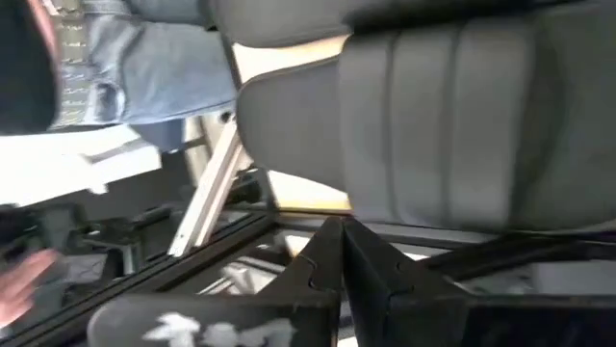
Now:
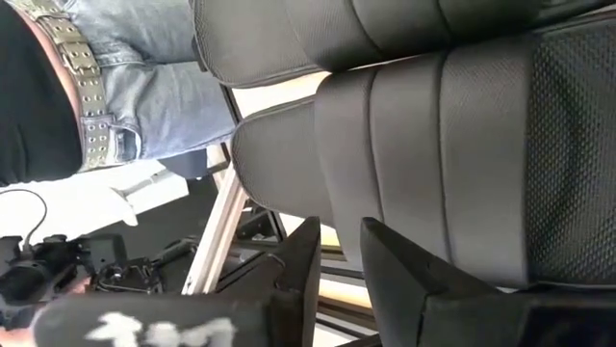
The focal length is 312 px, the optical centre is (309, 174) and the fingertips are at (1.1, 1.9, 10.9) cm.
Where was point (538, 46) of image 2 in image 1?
[539, 22]
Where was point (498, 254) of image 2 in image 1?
[485, 208]
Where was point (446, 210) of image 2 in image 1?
[447, 170]
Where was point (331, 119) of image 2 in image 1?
[353, 78]
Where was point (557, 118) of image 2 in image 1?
[547, 84]
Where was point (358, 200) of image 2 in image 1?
[371, 163]
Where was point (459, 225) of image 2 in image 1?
[457, 183]
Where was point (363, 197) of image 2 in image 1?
[376, 160]
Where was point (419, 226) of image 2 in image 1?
[422, 185]
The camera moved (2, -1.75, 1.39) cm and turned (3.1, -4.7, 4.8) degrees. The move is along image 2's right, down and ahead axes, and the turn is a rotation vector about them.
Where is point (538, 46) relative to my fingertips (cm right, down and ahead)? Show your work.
In image 1: (539, 22)
Lens distortion: small, but the shift is too small to rely on once the turn is undone
Depth ≈ 10.0 cm
Right of the camera ≈ 7.5 cm
Down from the camera ≈ -4.2 cm
Offset = (right, down, depth) - fingertips = (7.5, -4.2, 10.0) - (1.1, 1.9, 10.9) = (6.4, -6.1, -0.9) cm
Between the fingers? no
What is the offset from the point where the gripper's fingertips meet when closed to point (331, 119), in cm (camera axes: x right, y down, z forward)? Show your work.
In image 1: (353, 78)
Lens distortion: small
Without the rotation = (353, 78) rotated by (-3.1, 4.7, -4.8) degrees = (371, 91)
Shift in x = 371 - 331 = 40 px
Pixels from centre = 371 - 309 = 62 px
Depth = (focal length * move right - pixels from centre * move ahead) / shift = (312 * 2 - 62 * 1.39) / 40 = (624 - 86.18) / 40 = 537.82 / 40 = 13.4 cm
Right of the camera = (x - centre x) * depth / focal length = (331 - 309) * 13.4 / 312 = 0.9 cm
Down from the camera = (y - centre y) * depth / focal length = (119 - 174) * 13.4 / 312 = -2.4 cm
Offset = (right, down, depth) - fingertips = (0.9, -2.4, 13.4) - (1.1, 1.9, 10.9) = (-0.2, -4.3, 2.5) cm
Between the fingers? no
